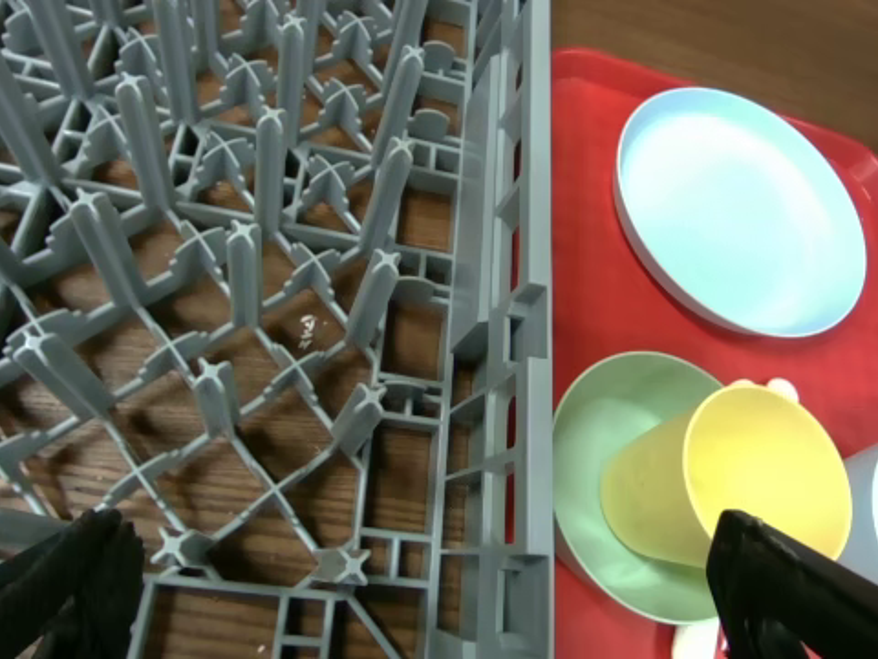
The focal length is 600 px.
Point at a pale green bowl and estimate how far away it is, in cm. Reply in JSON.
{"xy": [637, 387], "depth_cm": 30.6}
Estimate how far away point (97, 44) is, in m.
0.305
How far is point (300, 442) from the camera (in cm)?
27.7
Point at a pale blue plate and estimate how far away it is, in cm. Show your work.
Pixel: (739, 218)
Endpoints: (635, 113), (840, 319)
Span in the image = √((840 - 635)² + (319 - 113)²) = 291 px
Physical span ≈ 18.3 cm
Distance from the camera = focal length × physical span / span in the image = 600 × 18.3 / 291 = 37.7 cm
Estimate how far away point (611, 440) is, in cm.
31.5
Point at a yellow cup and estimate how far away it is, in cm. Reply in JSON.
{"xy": [743, 456], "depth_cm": 24.5}
